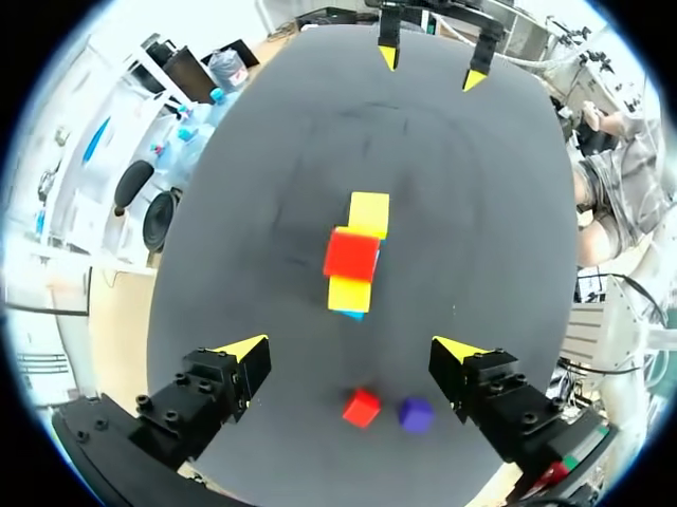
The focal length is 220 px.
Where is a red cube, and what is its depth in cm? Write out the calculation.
Pixel: (351, 252)
Endpoints: (327, 252), (375, 261)
Apparent size = √((375 − 327)² + (261 − 252)²) = 49 px
True size ≈ 3.0 cm
Distance = focal length × true size / apparent size = 220 × 3.0 / 49 = 13.5 cm
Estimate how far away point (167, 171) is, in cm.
83.2
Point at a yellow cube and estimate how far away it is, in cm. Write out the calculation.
Pixel: (349, 295)
Endpoints: (328, 292), (369, 295)
Apparent size = √((369 − 328)² + (295 − 292)²) = 41 px
True size ≈ 3.0 cm
Distance = focal length × true size / apparent size = 220 × 3.0 / 41 = 16.1 cm
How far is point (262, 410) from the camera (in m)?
0.237
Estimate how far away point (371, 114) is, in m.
0.288
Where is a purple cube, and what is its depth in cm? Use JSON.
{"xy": [417, 411], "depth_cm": 19.3}
